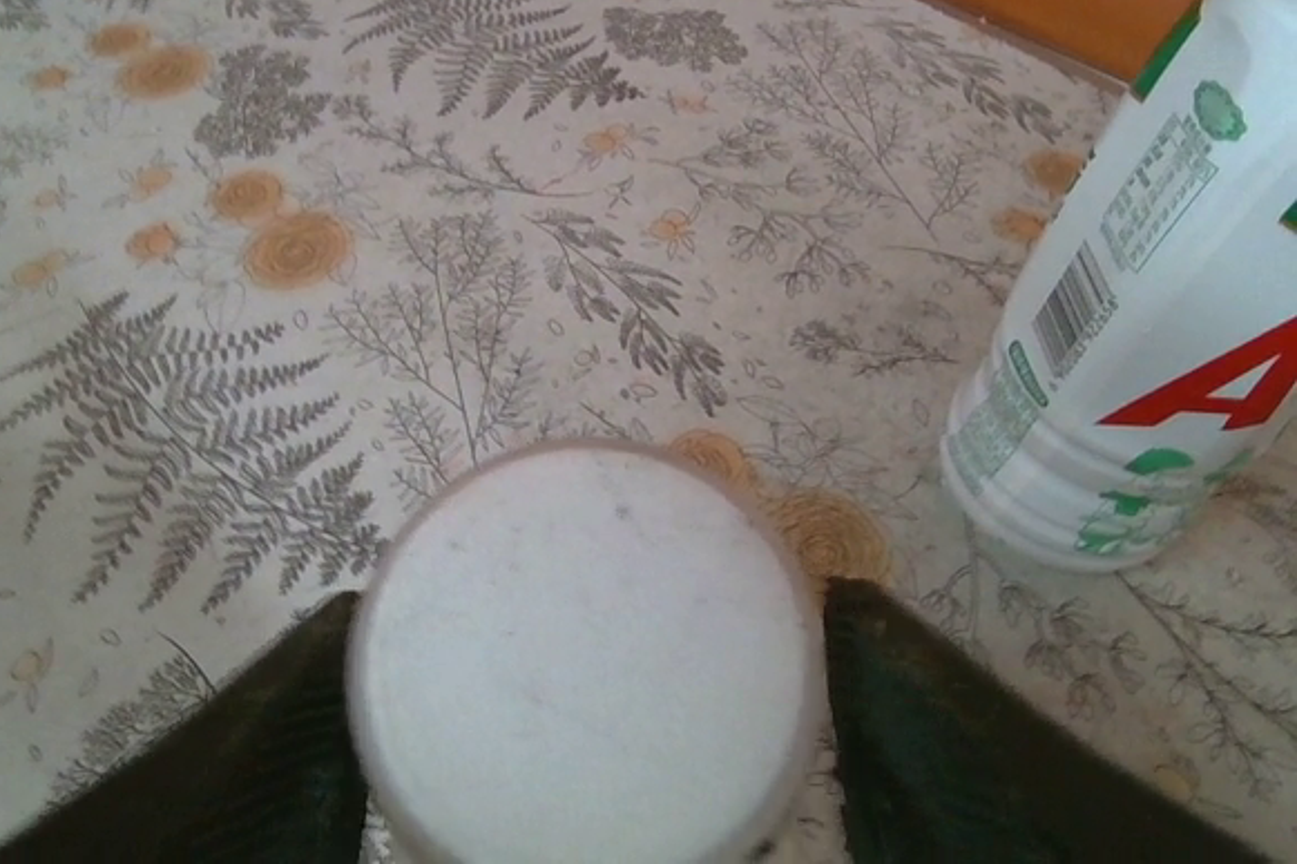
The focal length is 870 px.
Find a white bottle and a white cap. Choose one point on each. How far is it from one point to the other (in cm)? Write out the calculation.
White bottle: pixel (1135, 378), depth ≈ 18.0 cm
White cap: pixel (585, 646), depth ≈ 7.0 cm
Gap in the image plane ≈ 11.6 cm
Depth gap = 18.0 − 7.0 = 11.0 cm
Total distance = √(gap in the image plane² + depth gap²) = √(11.6² + 11.0²) = 16.0 cm
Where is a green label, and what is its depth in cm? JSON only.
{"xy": [1186, 25], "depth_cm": 15.4}
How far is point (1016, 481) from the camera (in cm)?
22.2
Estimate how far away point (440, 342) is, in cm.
29.8
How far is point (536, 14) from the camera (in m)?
0.43
